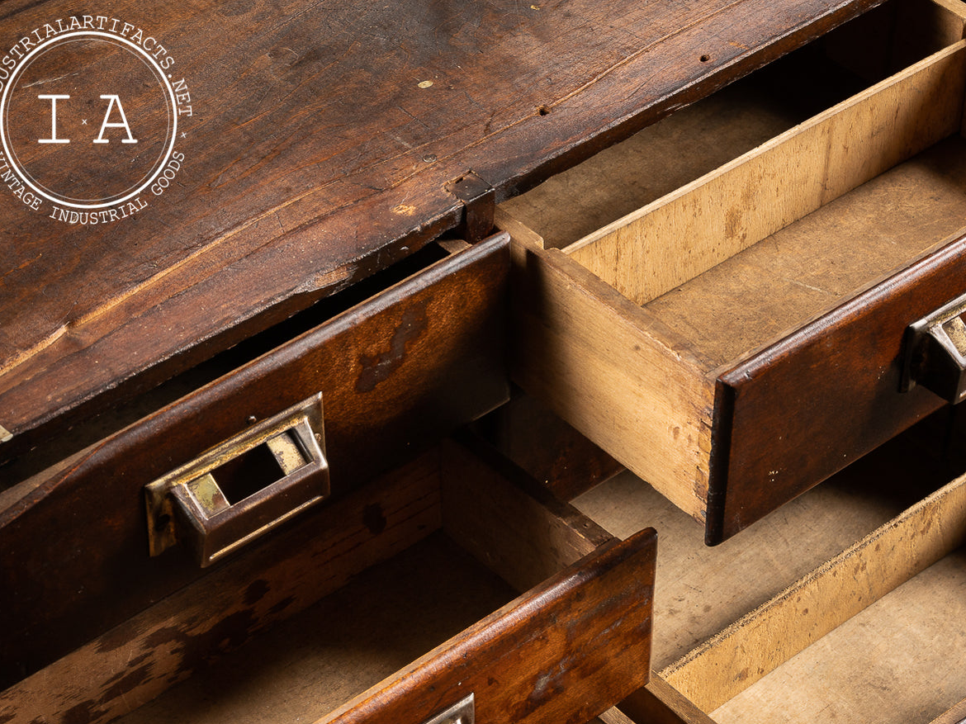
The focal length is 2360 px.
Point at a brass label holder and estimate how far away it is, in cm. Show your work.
Location: (242, 486)
Edge pixels: (149, 541), (323, 435)
Apparent span = sqrt((323 - 149)^2 + (541 - 435)^2) = 204 px
Physical span: about 7.3 cm
Depth = focal length * physical span / apparent span = 2360 * 7.3 / 204 = 84.5 cm
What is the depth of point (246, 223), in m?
0.887
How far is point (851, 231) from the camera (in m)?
1.064
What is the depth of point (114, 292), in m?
0.855
